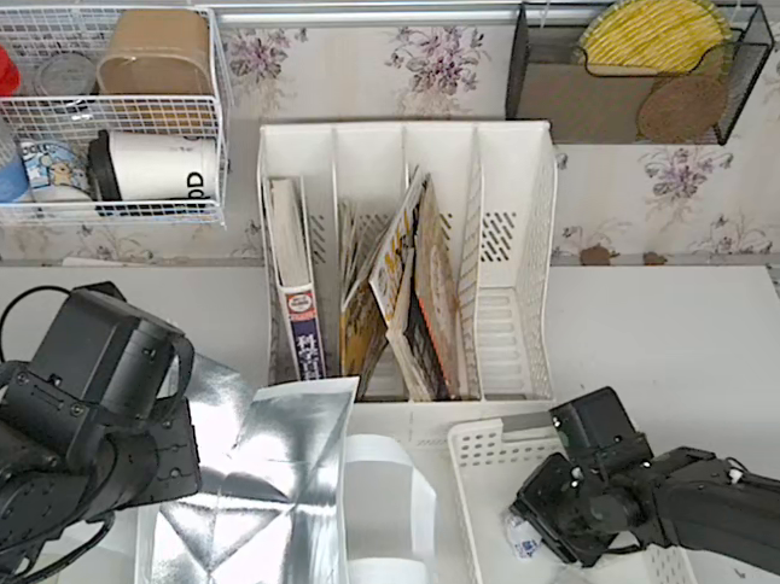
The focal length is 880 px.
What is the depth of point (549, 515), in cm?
85.9
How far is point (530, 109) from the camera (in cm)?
97.7
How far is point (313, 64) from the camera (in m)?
1.05
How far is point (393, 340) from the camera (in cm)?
90.6
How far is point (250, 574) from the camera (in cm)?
91.7
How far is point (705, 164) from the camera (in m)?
1.17
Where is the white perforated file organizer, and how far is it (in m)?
(405, 253), 0.956 m
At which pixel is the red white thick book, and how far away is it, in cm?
(298, 291), 86.3 cm
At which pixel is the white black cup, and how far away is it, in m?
(127, 165), 0.951 m
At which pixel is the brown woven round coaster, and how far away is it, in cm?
(687, 106), 98.3 cm
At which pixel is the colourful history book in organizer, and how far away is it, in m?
(435, 352), 0.954 m
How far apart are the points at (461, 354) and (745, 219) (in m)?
0.46
